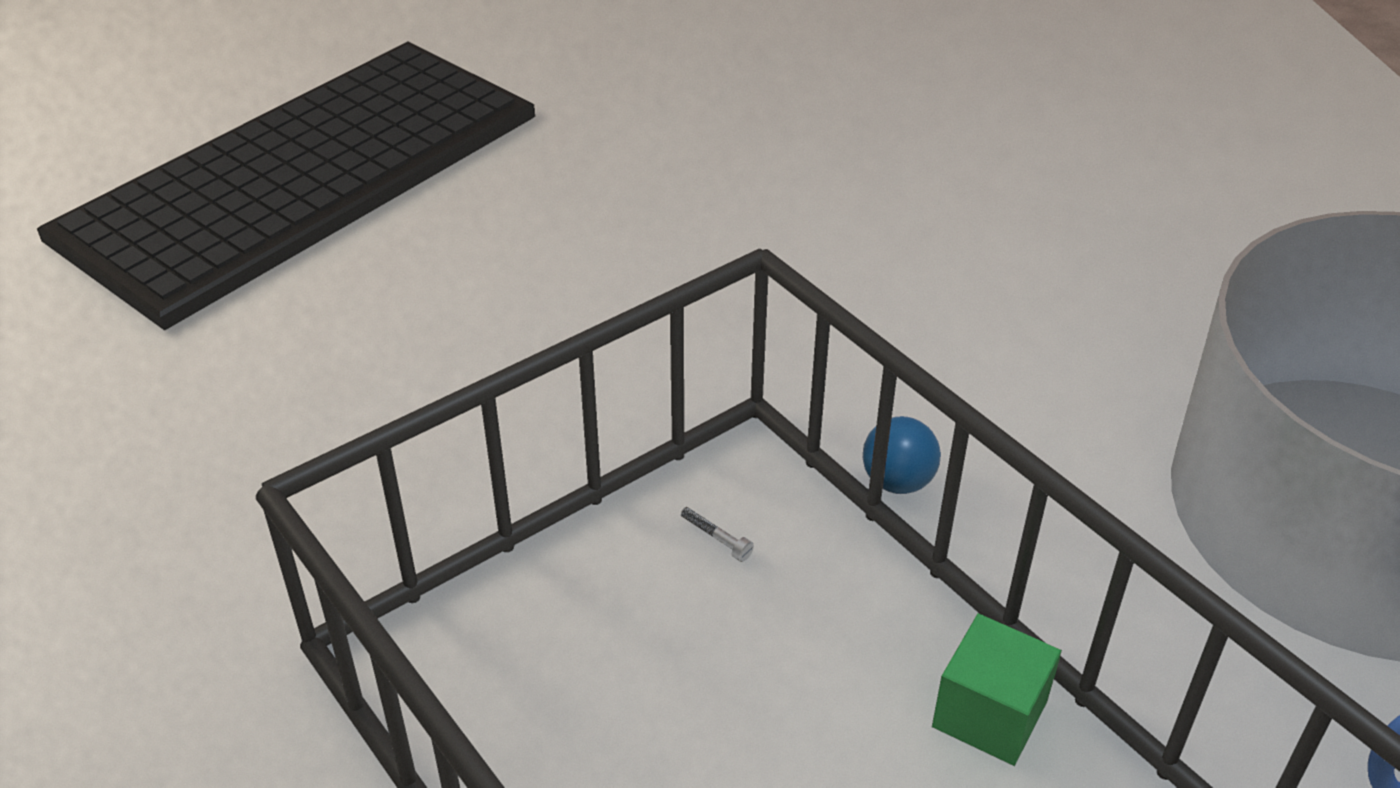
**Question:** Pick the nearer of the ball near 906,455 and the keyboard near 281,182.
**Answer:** the ball

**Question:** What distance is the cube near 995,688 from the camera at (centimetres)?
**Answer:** 62.1 centimetres

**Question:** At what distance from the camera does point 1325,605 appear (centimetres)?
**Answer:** 67.5 centimetres

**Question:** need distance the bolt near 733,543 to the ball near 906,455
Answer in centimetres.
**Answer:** 9.7 centimetres

